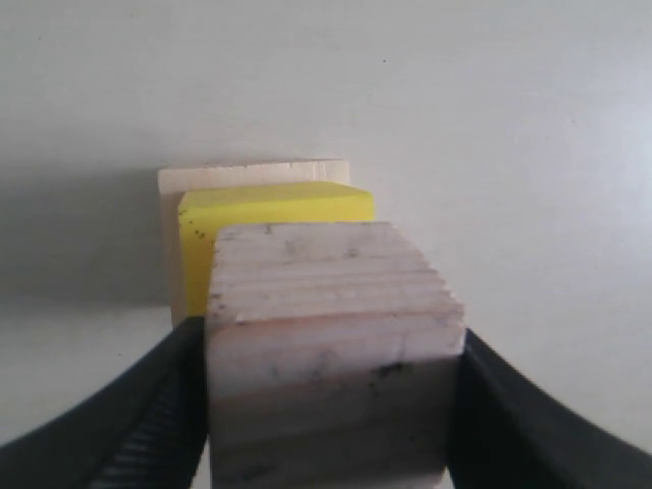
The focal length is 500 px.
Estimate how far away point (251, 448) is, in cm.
9.7
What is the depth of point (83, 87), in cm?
26.1
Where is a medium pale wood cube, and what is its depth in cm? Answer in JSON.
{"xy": [336, 328], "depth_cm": 9.1}
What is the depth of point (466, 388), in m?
0.095
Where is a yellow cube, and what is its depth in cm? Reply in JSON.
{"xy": [211, 209], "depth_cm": 14.9}
